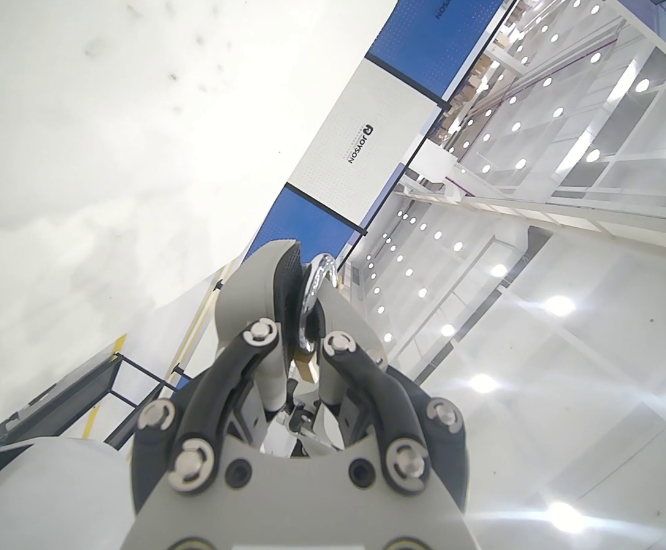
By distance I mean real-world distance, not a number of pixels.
How far are the point at (534, 438) and the point at (392, 104) from each other? Answer in a sentence.
The distance is about 6.75 m.
Is the point at (392, 104) nearer than 1 m to the camera or not?
no
Checking: how far is the point at (534, 438) from my camera right now? Tell me briefly.
Roughly 5.93 m from the viewpoint.
Give the depth of the point at (499, 43) relative to the camera. Answer in a sentence.
It's 9.98 m away.
